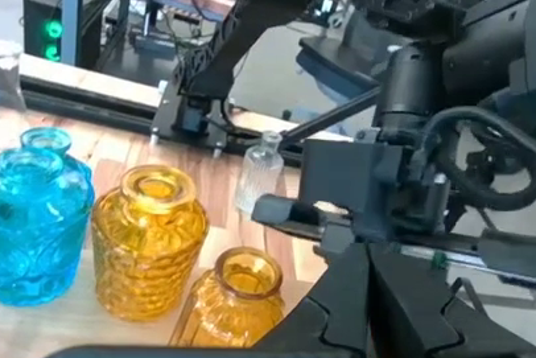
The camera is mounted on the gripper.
When pixel columns are numbered from the left, which object has the smaller column index, the blue vase at pixel (x=25, y=196) or the yellow vase at pixel (x=148, y=217)?
A) the blue vase B) the yellow vase
A
Does nudging the blue vase at pixel (x=25, y=196) on its right side, as the camera sees it, move it farther or closer, relative to the yellow vase at pixel (x=148, y=217)?
A) closer B) farther
B
